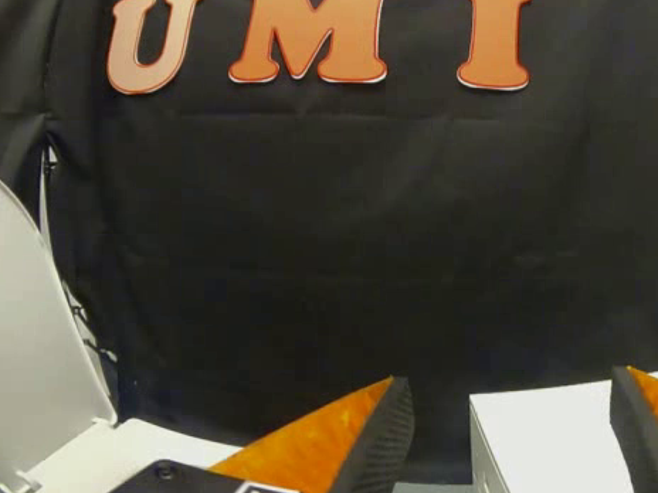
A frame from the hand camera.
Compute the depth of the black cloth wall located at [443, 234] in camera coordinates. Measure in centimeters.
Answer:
104.9
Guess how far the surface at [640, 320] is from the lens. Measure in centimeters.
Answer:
97.5
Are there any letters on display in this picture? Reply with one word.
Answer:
Yes
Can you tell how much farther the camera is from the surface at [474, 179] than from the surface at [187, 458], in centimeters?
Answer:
32.5
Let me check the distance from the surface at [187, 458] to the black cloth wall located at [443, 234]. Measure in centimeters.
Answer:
77.8
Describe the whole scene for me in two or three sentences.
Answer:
A dark cloth hangs across the background, with large orange cut-out letters along the top. Gripper fingers with orange and black parts come in from the bottom and right edges. A white box-like object sits at the lower right, and a pale curved surface is on the left.
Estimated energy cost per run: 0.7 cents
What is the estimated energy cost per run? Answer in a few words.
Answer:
0.7 cents
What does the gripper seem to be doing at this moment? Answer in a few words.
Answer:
Possibly reaching toward a white box
